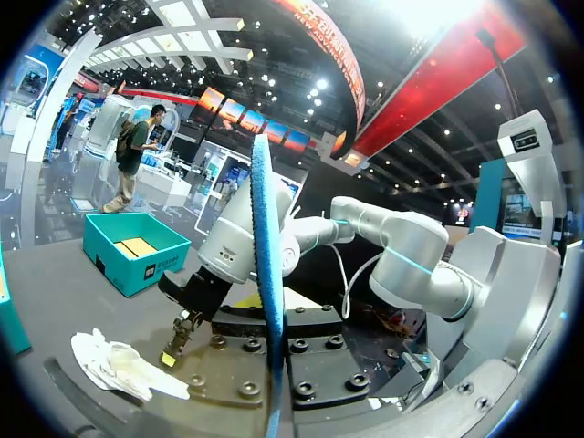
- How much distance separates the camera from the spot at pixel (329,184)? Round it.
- Approximately 7 feet.
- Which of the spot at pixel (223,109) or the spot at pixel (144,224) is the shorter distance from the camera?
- The spot at pixel (144,224).
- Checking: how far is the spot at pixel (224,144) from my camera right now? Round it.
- Approximately 21 feet.
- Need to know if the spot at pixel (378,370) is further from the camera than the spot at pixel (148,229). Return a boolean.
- True
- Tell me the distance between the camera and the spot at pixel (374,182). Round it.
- Approximately 23 feet.
